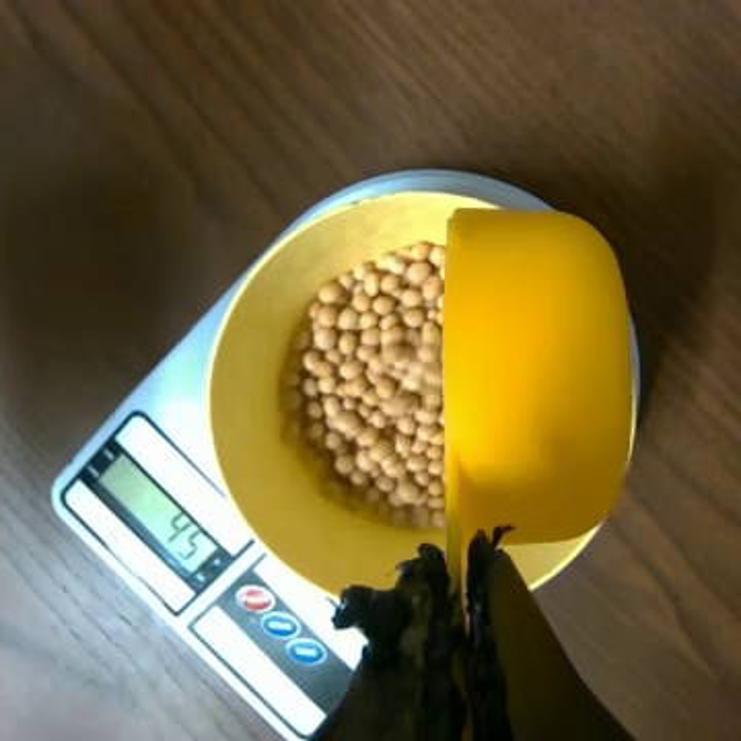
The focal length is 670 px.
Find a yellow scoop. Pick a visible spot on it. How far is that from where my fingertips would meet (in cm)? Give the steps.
Where the fingertips would meet: at (437, 612), depth ≈ 9.5 cm
Yellow scoop: at (538, 361), depth ≈ 10.9 cm
Forward = object depth − fingertip depth = 10.9 − 9.5 = 1.4 cm
Right of the fingertips ≈ 1.6 cm
Down from the fingertips ≈ -3.6 cm
Distance = √(forward² + right² + down²) = √(1.4² + 1.6² + (-3.6)²) = 4.2 cm
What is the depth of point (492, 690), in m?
0.062
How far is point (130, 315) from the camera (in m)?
0.270
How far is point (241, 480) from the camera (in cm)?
19.4
